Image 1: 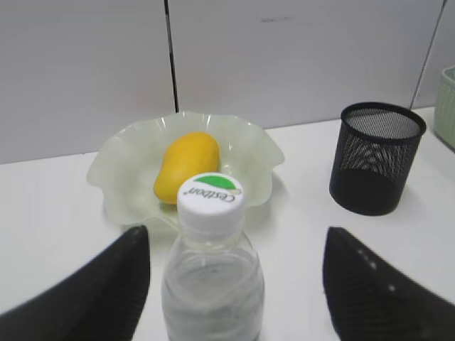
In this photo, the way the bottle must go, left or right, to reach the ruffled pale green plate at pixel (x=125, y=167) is left.
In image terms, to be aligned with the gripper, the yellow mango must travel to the right.
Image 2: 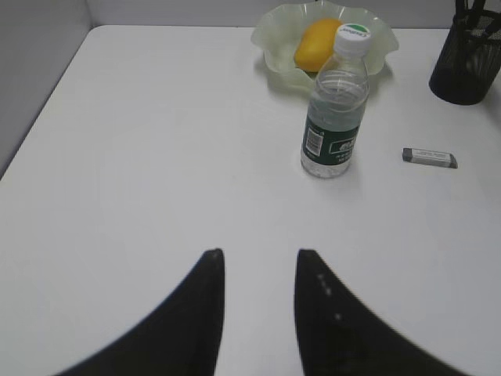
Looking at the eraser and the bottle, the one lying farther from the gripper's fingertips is the eraser.
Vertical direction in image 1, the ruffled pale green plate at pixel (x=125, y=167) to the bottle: down.
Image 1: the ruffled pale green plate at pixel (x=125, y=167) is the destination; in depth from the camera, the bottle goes farther
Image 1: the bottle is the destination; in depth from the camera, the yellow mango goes closer
